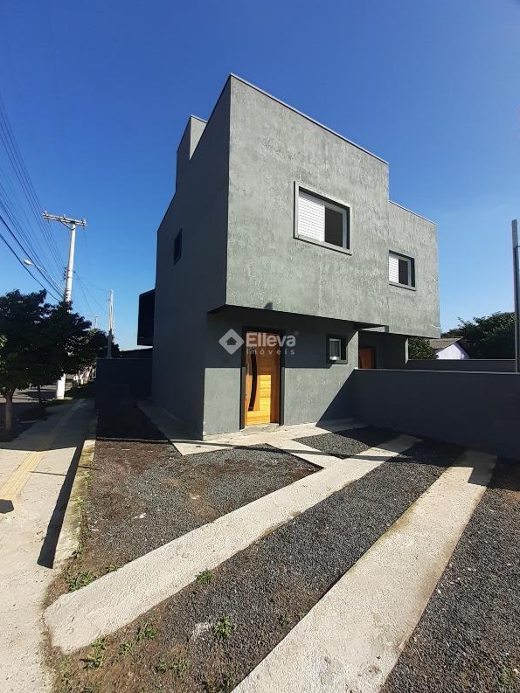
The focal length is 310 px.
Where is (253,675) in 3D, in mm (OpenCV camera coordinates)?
(-38, 1821, 1734)

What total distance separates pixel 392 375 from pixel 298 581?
251 inches

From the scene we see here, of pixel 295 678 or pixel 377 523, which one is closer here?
pixel 295 678

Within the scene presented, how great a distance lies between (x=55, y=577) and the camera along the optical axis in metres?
2.64

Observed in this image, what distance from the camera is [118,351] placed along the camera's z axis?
98.8 feet

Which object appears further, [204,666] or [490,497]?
[490,497]

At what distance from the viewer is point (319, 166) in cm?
763

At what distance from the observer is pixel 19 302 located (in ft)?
29.3

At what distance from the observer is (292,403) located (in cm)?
792

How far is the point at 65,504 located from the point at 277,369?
5.01 m

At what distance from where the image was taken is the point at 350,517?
3.56 m

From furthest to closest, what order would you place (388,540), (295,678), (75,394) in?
1. (75,394)
2. (388,540)
3. (295,678)

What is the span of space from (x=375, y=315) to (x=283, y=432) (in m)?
4.04

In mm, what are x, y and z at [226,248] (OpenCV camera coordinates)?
(-666, -1979, 6257)

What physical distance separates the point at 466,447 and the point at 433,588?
4.78m

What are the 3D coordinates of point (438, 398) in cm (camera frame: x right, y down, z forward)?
(398, 116, 693)

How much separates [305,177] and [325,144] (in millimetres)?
1238

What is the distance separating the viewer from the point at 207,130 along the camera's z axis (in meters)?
7.79

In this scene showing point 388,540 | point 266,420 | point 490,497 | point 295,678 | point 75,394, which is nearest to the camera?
point 295,678

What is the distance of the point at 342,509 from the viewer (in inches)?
147

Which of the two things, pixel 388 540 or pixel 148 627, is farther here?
pixel 388 540

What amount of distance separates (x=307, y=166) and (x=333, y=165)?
931 millimetres

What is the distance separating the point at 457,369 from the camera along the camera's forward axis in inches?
463
